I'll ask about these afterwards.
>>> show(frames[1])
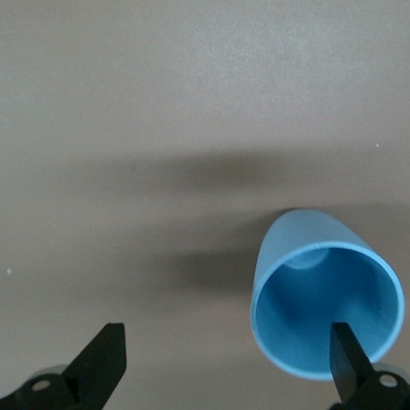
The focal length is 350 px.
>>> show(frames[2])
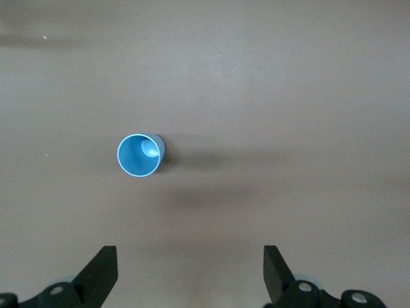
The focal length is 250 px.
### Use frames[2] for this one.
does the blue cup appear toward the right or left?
left

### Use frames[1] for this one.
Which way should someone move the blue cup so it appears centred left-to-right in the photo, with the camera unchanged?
left

